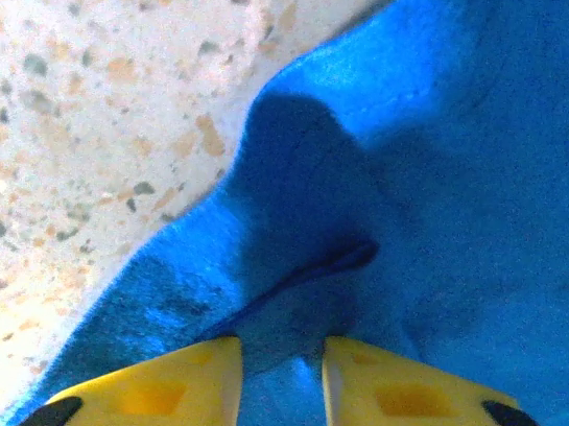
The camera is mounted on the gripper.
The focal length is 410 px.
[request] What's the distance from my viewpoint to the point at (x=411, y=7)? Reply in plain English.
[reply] Along the camera's viewing axis, the point at (x=411, y=7) is 6.2 centimeters out.
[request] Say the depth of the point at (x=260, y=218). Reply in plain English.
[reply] The photo places the point at (x=260, y=218) at a depth of 7.4 centimeters.
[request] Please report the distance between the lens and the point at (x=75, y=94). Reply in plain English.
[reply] Measured from the camera, the point at (x=75, y=94) is 5.9 centimeters away.
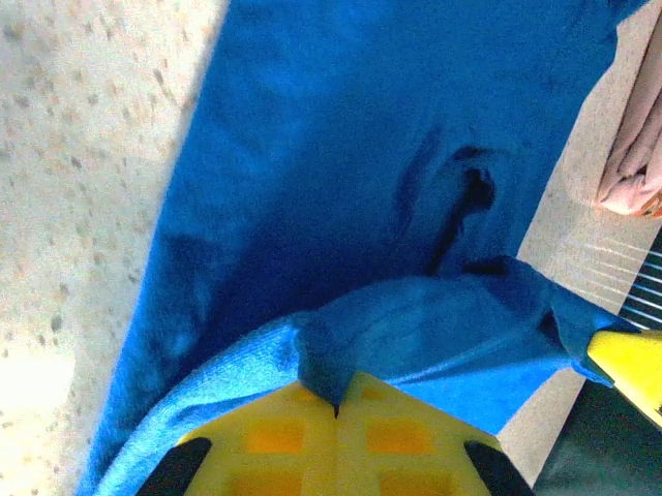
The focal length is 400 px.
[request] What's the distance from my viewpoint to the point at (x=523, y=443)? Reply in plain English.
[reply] Along the camera's viewing axis, the point at (x=523, y=443) is 52.6 centimeters out.
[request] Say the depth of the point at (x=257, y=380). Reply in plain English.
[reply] The photo places the point at (x=257, y=380) at a depth of 12.1 centimeters.
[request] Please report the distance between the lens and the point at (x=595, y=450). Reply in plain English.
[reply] Measured from the camera, the point at (x=595, y=450) is 61.9 centimeters away.
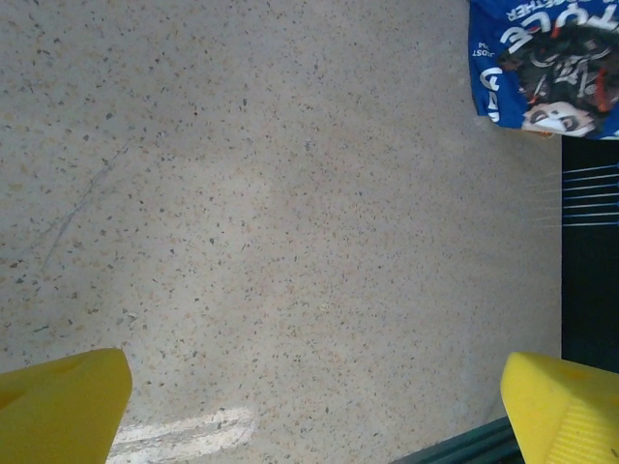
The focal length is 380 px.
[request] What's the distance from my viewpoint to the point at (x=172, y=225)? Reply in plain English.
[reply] Along the camera's viewing axis, the point at (x=172, y=225) is 23.8 centimeters out.
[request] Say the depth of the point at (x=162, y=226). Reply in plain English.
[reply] The photo places the point at (x=162, y=226) at a depth of 23.4 centimeters.
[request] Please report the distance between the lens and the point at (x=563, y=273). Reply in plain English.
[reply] Measured from the camera, the point at (x=563, y=273) is 73.7 centimeters away.
